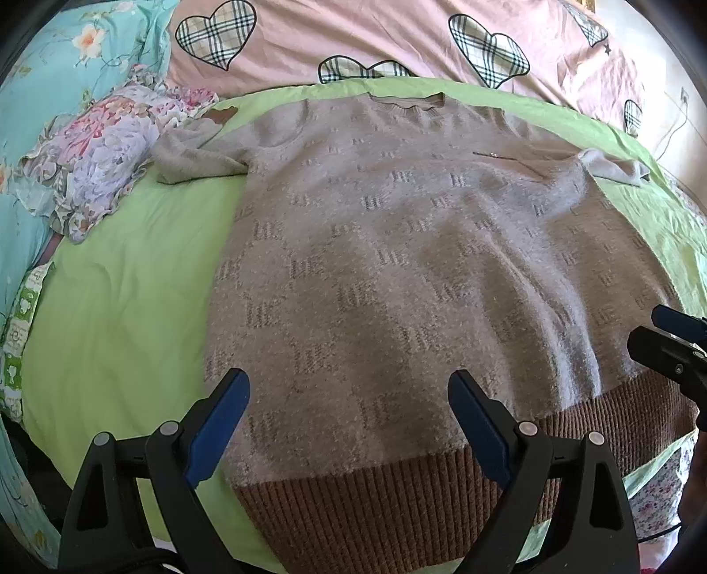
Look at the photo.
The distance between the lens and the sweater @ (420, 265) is 19.6 centimetres.
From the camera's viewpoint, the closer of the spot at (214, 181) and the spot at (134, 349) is the spot at (134, 349).
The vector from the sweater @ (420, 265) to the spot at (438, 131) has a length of 28.0 centimetres.
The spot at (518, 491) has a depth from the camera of 4.3 centimetres.
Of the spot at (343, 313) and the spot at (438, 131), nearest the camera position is the spot at (343, 313).
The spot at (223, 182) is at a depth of 29.5 centimetres.
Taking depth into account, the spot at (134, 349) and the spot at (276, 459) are 14.6 centimetres apart.
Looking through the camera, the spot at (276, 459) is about 12.3 centimetres away.
